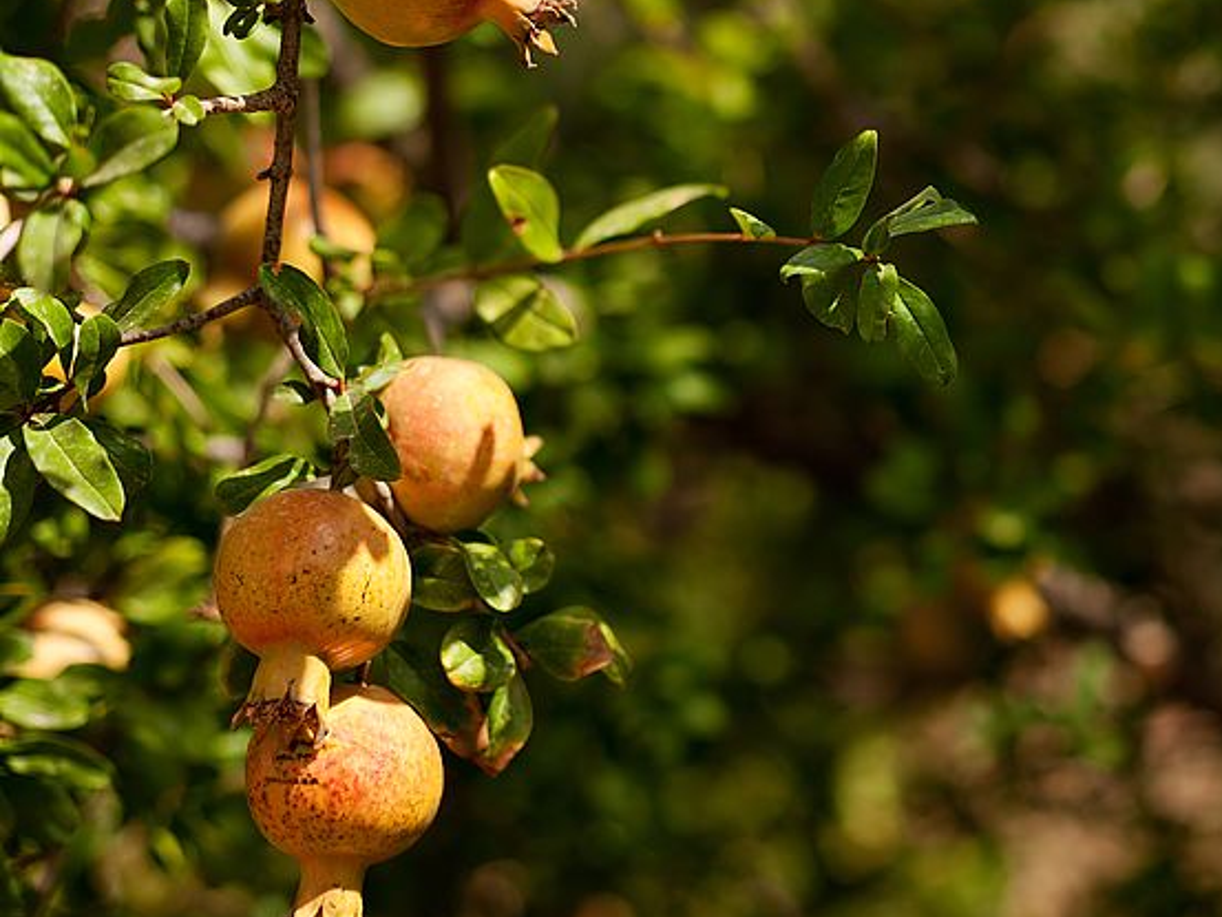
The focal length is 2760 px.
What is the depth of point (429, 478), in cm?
84.0
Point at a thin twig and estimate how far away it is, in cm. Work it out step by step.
Location: (569, 259)
Opposite edges: (365, 290), (812, 241)
Size in pixels = sqrt((812 - 365)^2 + (290 - 241)^2) = 450 px
Physical size ≈ 15.6 cm
Depth = focal length * physical size / size in pixels = 2760 * 15.6 / 450 = 95.7 cm
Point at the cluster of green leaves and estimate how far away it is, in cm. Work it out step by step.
Location: (867, 266)
Opposite edges: (825, 171), (940, 385)
Size in pixels = sqrt((940 - 825)^2 + (385 - 171)^2) = 243 px
Physical size ≈ 7.5 cm
Depth = focal length * physical size / size in pixels = 2760 * 7.5 / 243 = 85.2 cm
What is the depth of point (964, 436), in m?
1.330
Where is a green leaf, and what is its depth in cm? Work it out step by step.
Location: (644, 211)
Opposite edges: (575, 239), (719, 184)
Size in pixels = sqrt((719 - 575)^2 + (239 - 184)^2) = 154 px
Physical size ≈ 5.4 cm
Depth = focal length * physical size / size in pixels = 2760 * 5.4 / 154 = 96.8 cm
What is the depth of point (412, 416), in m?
0.837
